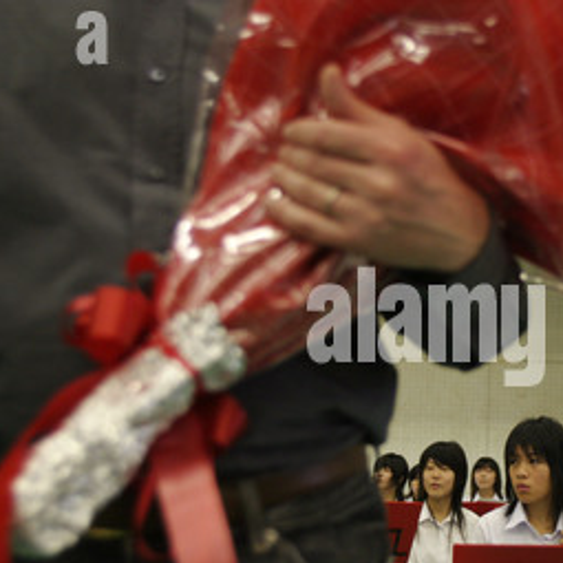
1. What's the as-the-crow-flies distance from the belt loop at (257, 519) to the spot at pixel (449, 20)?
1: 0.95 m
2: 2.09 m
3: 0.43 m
3
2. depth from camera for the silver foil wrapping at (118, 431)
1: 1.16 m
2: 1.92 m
1
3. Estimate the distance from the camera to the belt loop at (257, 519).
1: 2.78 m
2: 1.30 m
2
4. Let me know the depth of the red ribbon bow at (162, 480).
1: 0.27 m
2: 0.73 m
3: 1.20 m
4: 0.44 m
3
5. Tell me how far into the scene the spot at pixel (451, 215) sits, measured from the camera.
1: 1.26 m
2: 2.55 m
1
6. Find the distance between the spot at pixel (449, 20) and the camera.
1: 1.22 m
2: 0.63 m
1
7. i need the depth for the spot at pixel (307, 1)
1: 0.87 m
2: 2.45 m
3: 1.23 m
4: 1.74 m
3
